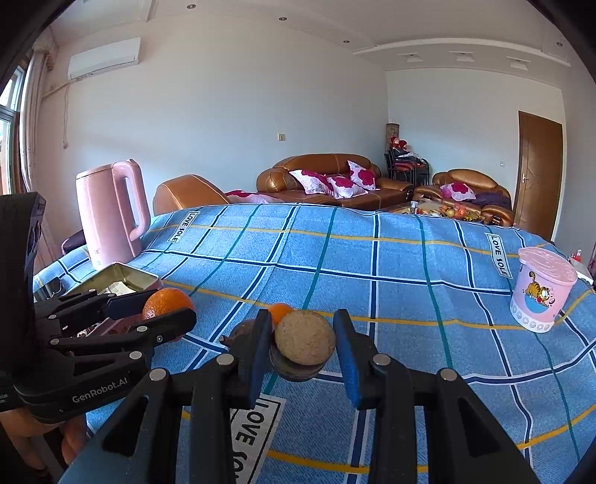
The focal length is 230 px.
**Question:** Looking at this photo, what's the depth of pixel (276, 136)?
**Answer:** ~2.52 m

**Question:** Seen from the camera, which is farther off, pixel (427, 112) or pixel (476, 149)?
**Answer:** pixel (427, 112)

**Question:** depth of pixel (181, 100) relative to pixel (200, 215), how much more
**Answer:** ~1.22 m

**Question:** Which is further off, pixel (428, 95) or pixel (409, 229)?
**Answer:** pixel (428, 95)

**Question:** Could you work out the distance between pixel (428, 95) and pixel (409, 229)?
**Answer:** ~4.34 m

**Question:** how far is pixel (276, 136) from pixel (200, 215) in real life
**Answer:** ~2.48 m

